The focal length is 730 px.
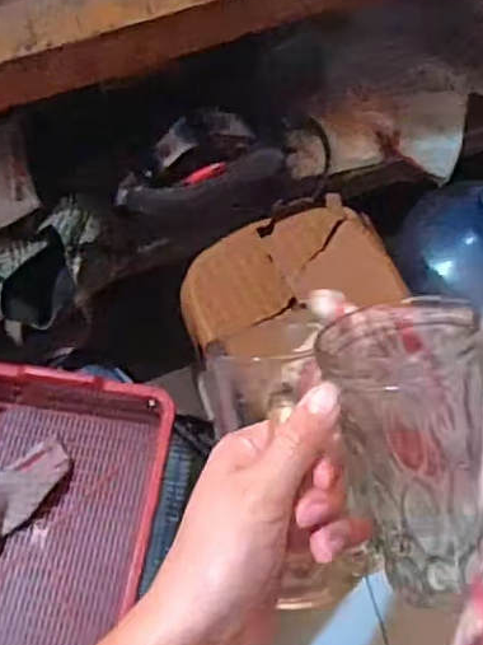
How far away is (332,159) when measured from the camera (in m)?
1.129

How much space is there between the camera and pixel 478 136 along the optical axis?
4.123 ft

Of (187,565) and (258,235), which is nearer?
(187,565)

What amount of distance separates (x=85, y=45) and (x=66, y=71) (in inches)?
1.38

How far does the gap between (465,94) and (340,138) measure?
0.826 feet

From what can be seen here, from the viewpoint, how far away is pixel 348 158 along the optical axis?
1137 millimetres

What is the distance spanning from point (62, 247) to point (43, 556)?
16.15 inches

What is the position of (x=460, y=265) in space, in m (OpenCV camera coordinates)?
(0.367, -0.098, 1.194)

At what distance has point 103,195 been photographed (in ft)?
3.652

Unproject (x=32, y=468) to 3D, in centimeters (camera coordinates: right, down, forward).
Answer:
(-27.8, 19.0, 101.1)

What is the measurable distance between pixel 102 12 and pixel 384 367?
566mm

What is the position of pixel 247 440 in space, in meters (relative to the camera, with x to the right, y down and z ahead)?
(0.003, 0.050, 0.323)

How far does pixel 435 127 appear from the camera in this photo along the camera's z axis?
44.73 inches

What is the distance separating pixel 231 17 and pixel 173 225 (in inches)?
13.02

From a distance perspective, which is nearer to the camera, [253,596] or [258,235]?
[253,596]

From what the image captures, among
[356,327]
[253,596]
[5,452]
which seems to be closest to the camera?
[253,596]

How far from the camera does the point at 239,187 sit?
1.047 metres

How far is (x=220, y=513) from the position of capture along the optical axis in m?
0.297

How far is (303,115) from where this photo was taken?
3.660 ft

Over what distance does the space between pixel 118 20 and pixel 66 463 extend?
1.952 feet

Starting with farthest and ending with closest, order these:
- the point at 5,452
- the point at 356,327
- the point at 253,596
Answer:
the point at 5,452, the point at 356,327, the point at 253,596

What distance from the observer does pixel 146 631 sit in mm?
284
